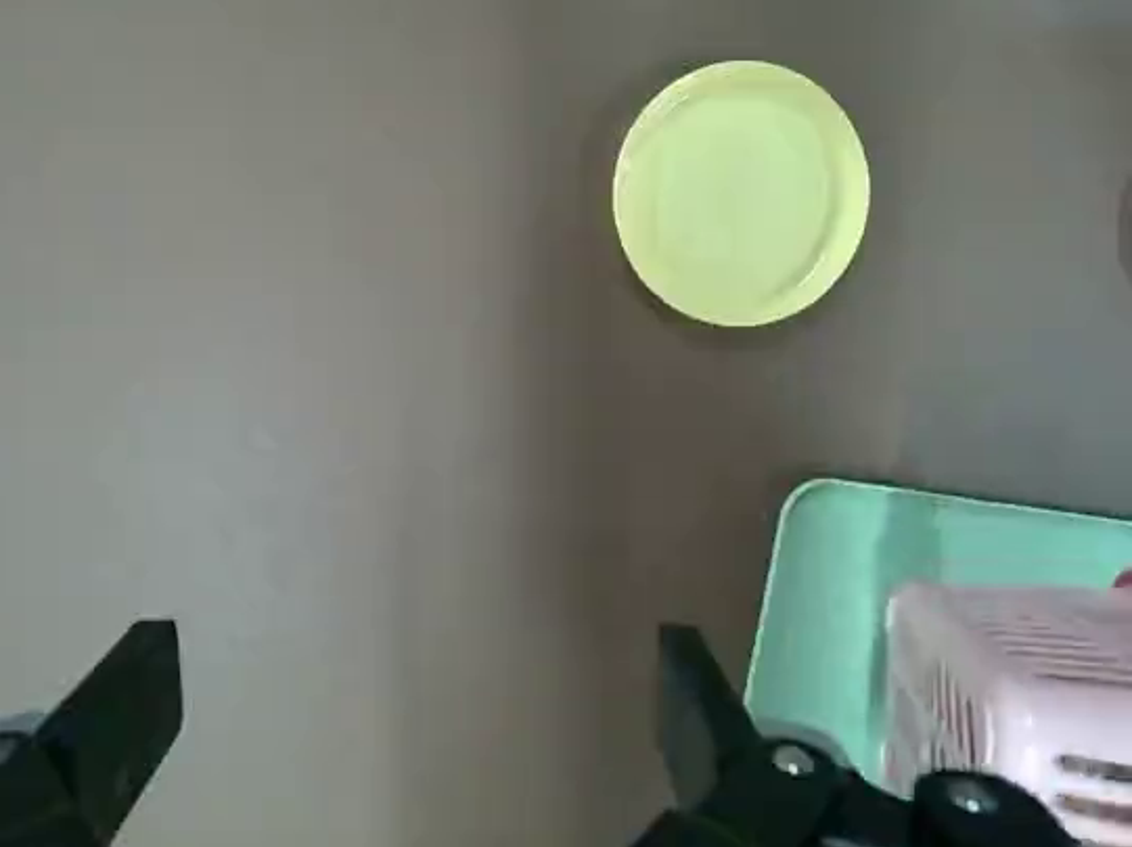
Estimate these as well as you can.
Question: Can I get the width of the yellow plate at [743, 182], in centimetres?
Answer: Roughly 18.6cm

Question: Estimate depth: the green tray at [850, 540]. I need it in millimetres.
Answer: Roughly 613mm

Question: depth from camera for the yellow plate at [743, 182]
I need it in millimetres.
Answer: Roughly 587mm

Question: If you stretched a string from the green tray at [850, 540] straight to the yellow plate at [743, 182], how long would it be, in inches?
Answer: Roughly 11.1in

